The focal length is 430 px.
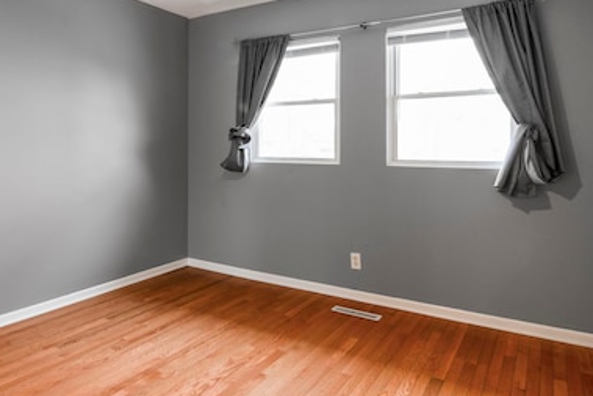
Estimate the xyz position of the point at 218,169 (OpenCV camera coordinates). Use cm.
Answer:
(-82, -30, 433)

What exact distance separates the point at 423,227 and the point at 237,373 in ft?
5.81

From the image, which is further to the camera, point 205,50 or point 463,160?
point 205,50

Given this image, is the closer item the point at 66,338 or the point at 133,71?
the point at 66,338

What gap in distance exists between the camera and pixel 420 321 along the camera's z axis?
3.34 metres

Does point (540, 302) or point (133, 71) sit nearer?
point (540, 302)

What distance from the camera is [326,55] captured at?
3812mm

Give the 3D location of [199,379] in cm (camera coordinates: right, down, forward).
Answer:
(-55, 99, 240)

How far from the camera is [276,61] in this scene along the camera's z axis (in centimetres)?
385

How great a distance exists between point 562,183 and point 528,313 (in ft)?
2.97

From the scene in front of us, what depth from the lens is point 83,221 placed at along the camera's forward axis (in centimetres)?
348

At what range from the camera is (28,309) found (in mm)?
3108

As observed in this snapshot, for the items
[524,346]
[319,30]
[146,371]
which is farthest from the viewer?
[319,30]

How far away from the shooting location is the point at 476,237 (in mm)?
3252

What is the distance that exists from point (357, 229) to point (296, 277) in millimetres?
756

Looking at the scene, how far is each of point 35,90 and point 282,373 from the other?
8.74ft

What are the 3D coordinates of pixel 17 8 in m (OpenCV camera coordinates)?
(-2.05, -1.39, 2.85)

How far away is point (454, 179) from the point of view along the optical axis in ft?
10.8

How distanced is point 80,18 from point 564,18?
355cm

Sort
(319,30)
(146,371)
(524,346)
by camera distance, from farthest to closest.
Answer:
(319,30), (524,346), (146,371)

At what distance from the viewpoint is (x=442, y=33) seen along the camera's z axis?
130 inches

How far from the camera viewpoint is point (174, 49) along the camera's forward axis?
13.8ft

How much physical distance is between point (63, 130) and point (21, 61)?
59 centimetres
